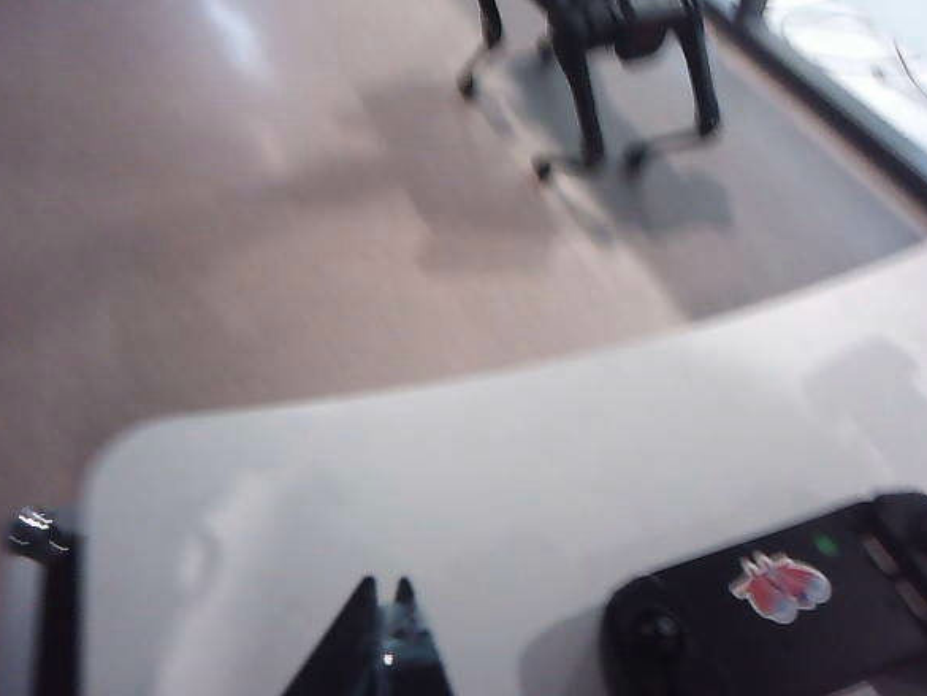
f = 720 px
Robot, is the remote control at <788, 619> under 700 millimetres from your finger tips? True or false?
true

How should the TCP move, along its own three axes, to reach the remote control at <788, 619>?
179 millimetres to the right, 234 millimetres down, 185 millimetres forward

